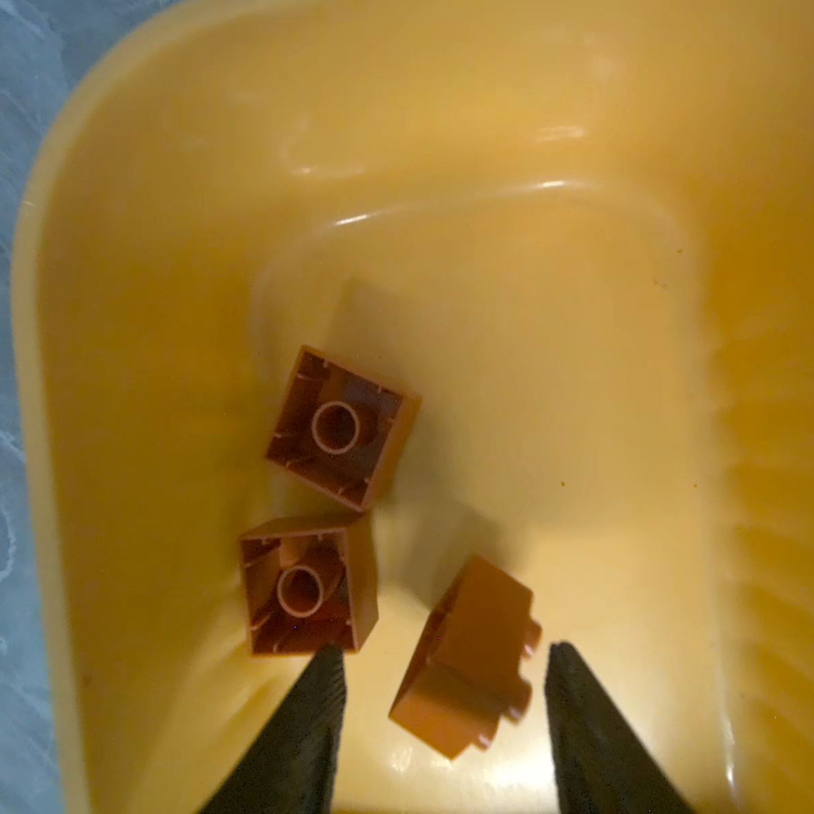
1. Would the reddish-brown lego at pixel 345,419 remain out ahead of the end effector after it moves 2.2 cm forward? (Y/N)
Y
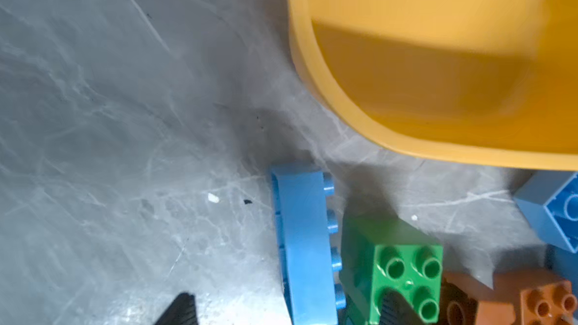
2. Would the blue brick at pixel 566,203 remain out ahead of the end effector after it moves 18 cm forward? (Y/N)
N
